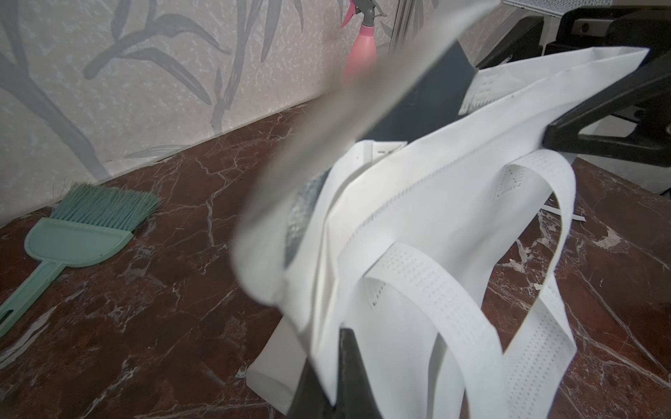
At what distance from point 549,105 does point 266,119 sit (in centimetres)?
49.0

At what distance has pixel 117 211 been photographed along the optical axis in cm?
32.8

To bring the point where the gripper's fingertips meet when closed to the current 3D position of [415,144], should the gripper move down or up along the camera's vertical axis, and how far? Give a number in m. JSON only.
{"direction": "up", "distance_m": 0.078}

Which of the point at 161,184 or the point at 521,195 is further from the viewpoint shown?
the point at 161,184

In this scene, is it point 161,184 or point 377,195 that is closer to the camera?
point 377,195

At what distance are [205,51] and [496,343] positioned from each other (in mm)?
533

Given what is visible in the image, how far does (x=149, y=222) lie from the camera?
1.098 ft

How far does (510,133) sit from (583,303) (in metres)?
0.34

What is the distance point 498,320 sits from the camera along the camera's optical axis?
29.2 cm

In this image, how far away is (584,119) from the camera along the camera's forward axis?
5.13 inches

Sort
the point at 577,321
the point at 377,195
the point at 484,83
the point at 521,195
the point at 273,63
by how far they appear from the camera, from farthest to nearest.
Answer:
the point at 273,63 → the point at 577,321 → the point at 521,195 → the point at 484,83 → the point at 377,195

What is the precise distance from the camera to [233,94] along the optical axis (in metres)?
0.49

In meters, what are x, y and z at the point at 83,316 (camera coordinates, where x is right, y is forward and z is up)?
(-0.274, 0.256, -0.111)

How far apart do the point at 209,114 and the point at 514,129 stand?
50.8 centimetres

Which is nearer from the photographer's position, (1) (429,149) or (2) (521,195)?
(1) (429,149)

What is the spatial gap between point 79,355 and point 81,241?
138 mm

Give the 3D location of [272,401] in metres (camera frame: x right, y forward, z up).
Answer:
(-0.058, 0.223, -0.172)

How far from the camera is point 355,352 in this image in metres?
0.07

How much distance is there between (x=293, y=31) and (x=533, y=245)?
0.59 m

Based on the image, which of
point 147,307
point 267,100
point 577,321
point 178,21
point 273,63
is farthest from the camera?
point 267,100

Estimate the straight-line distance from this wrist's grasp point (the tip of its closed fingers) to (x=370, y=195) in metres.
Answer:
0.06

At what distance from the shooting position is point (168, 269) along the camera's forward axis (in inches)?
11.64

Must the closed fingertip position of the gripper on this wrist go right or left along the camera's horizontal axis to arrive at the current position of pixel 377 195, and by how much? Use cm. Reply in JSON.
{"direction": "right", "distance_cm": 1.9}

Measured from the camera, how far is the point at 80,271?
0.934ft

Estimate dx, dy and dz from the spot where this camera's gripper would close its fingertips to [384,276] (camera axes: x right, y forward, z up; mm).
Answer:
(23, 11, 21)

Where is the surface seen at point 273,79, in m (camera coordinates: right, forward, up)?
(-0.138, 0.533, 0.275)

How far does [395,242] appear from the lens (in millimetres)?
114
